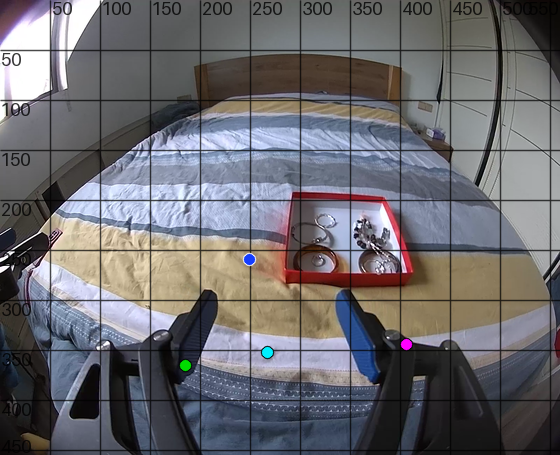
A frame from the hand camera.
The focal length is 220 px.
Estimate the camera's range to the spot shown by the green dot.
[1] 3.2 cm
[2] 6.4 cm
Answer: [2]
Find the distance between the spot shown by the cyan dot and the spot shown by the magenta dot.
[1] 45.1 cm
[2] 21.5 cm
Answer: [2]
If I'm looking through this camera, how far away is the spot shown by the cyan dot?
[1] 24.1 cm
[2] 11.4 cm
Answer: [1]
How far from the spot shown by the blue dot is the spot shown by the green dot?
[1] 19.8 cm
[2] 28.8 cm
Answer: [2]
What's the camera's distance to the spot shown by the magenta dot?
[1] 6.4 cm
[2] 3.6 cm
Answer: [1]
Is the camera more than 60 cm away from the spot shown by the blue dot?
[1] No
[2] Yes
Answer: [1]
